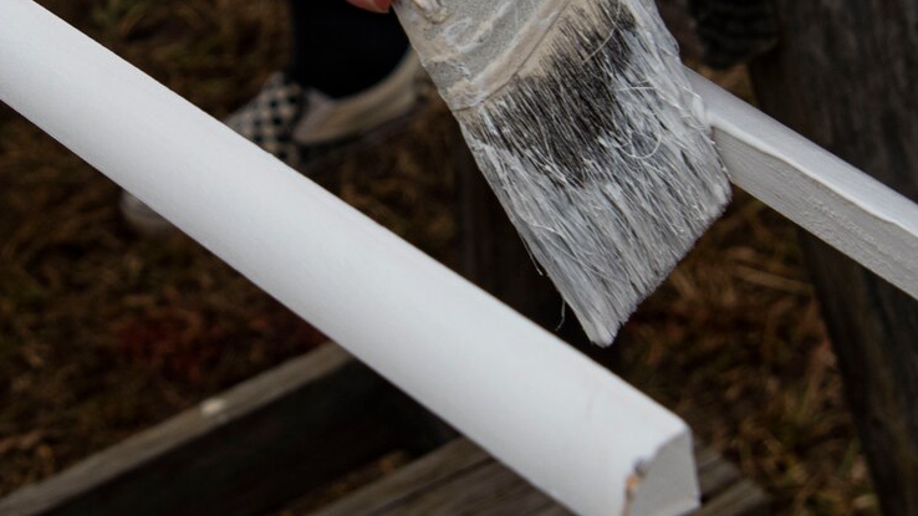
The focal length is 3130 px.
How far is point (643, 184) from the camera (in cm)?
71.9
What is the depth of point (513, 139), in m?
0.707
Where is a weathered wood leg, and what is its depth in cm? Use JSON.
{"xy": [896, 351], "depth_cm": 106.0}
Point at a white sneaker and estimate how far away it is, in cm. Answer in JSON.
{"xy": [311, 124], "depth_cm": 178.5}
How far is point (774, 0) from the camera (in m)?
0.995
